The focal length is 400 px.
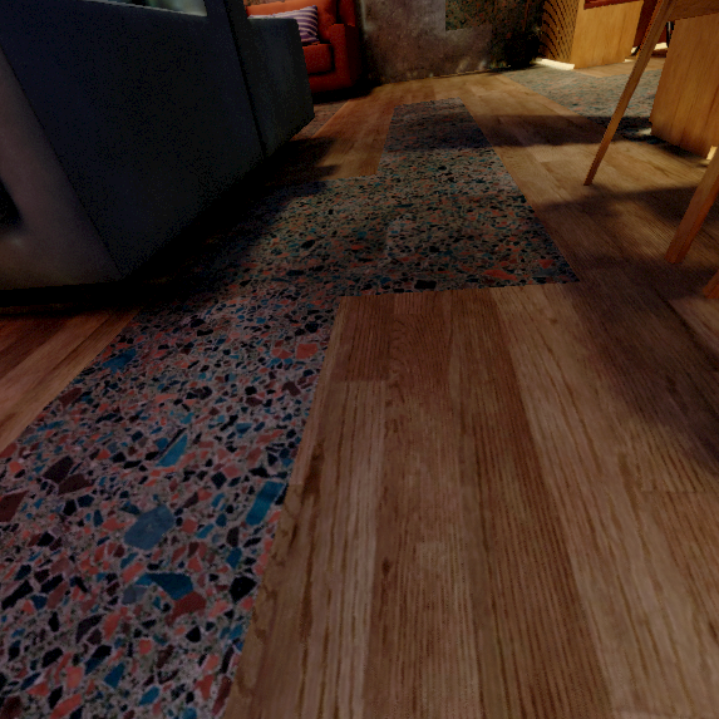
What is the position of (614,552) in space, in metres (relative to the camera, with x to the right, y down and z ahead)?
(0.26, 0.20, 0.41)

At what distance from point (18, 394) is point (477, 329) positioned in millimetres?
884

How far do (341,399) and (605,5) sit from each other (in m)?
4.45

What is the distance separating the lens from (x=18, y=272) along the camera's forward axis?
34.6 inches

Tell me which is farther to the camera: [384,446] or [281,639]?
[384,446]

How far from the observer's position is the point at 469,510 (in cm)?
47

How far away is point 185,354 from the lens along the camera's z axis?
2.65 ft

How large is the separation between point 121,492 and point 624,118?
2423 mm

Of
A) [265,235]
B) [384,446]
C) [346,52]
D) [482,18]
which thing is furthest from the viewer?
[482,18]

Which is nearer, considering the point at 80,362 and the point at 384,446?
the point at 384,446

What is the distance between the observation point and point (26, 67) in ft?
2.20

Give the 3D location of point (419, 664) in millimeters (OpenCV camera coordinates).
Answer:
(55, 274, 363)

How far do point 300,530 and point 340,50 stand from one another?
451cm

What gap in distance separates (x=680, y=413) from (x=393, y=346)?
0.43 metres

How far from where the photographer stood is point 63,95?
2.40 ft

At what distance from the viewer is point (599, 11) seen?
3.29m

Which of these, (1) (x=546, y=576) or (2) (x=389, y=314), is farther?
(2) (x=389, y=314)

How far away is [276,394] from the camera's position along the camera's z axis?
0.67 m

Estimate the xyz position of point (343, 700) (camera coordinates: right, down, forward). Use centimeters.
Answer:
(-1, 30, 35)

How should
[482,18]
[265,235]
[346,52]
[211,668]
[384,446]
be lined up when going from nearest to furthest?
1. [211,668]
2. [384,446]
3. [265,235]
4. [346,52]
5. [482,18]

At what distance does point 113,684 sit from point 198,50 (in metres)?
1.47

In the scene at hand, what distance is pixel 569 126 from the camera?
189 cm

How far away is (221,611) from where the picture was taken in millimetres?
421
